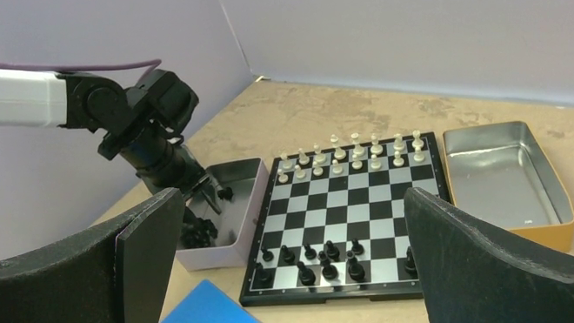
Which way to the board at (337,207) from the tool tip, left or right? Relative to the end effector, the board falls on the right.
